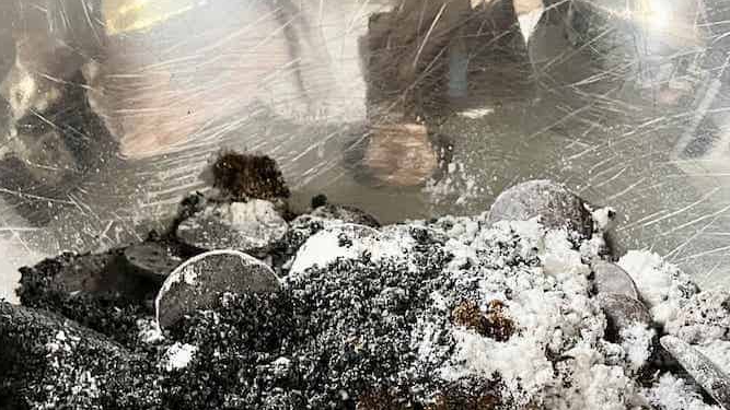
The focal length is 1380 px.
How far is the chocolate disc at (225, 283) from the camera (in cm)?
37.2
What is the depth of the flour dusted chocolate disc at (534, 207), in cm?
39.2
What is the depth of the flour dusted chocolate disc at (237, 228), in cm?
39.3
